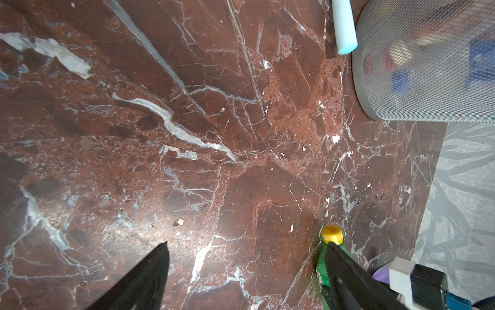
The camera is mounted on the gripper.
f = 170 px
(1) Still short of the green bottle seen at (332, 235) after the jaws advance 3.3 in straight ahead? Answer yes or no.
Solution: Yes.
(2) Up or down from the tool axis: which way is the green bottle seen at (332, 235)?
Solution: The gripper should go down.
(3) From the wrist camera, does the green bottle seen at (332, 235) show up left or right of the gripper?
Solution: From what I can see, right.
